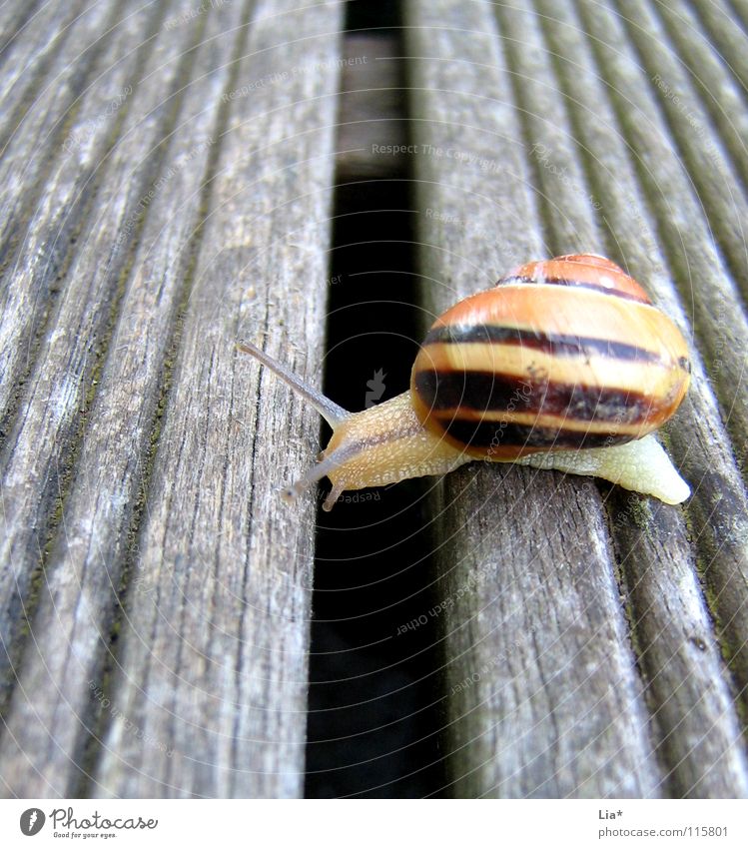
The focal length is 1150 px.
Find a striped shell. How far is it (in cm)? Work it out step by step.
Pixel: (550, 362)
Opposite edges: (410, 388), (684, 340)
Apparent span = sqrt((684 - 410)**2 + (388 - 340)**2) = 278 px
Real span ~ 2.1 cm
Distance = focal length * real span / apparent span = 1150 * 2.1 / 278 = 8.7 cm
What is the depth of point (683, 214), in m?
0.106
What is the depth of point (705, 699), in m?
0.074
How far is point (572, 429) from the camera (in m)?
0.086
